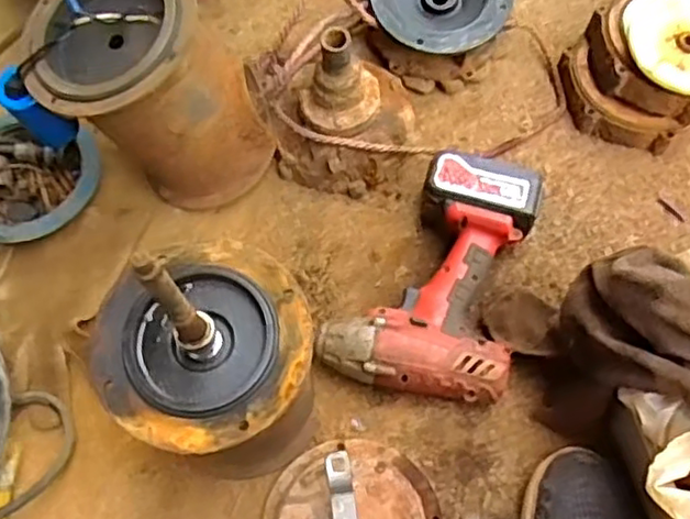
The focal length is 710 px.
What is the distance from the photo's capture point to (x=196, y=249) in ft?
1.677

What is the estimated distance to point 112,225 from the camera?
2.366 ft

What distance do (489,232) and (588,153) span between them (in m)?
0.182

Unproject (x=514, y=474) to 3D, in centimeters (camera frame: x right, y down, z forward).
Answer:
(15.0, 19.0, 63.1)

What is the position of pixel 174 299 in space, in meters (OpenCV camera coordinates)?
(-0.094, 0.022, 0.394)

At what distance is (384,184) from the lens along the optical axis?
753 mm

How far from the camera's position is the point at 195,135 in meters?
0.629

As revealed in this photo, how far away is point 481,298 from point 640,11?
1.099 feet

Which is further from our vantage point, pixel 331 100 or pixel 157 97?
pixel 331 100

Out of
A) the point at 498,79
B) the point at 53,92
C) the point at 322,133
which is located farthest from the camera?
the point at 498,79

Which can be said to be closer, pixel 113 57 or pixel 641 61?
pixel 113 57

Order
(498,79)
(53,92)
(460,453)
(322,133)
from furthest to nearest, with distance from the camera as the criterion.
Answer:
(498,79), (322,133), (460,453), (53,92)

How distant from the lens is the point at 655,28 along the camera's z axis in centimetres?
70.7

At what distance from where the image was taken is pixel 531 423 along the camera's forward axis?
0.646m

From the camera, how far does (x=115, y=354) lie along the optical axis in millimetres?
479

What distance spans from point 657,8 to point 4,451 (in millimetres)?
751

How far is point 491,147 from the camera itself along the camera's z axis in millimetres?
761

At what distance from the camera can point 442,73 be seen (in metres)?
0.781

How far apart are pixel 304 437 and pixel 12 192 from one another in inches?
15.24

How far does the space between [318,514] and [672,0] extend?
1.996ft

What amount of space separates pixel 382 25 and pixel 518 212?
0.247 meters

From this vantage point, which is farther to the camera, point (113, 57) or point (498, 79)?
point (498, 79)

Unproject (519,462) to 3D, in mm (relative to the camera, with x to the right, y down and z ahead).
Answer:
(155, 180, 634)
